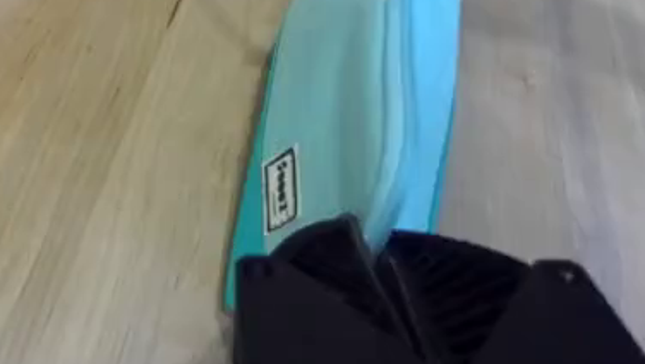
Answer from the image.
As for the point at (156, 24) and the bag located at (345, 105), the farther away is the point at (156, 24).
The distance between the lens and the point at (59, 291) is 0.24 m.
Between the point at (50, 26) and the point at (6, 131), the one that lies farther from the camera is the point at (50, 26).
Compared with the point at (403, 129), the point at (611, 31) is farther from the lens by 0.24 m.
